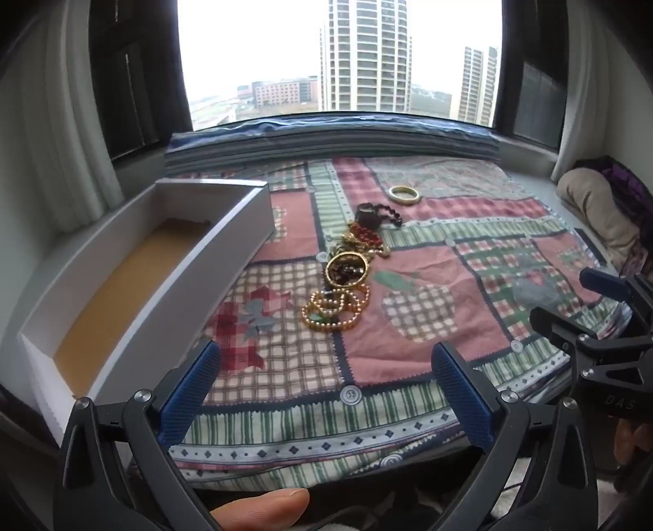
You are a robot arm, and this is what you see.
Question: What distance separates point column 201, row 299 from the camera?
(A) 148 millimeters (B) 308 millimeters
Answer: (B)

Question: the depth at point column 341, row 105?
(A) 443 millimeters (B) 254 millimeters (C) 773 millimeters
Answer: (C)

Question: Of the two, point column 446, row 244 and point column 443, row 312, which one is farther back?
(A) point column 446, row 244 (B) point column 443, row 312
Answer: (A)

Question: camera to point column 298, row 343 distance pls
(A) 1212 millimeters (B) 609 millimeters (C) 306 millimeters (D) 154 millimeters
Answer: (C)

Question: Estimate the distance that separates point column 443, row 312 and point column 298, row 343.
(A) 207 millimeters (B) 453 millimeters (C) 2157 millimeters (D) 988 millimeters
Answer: (A)

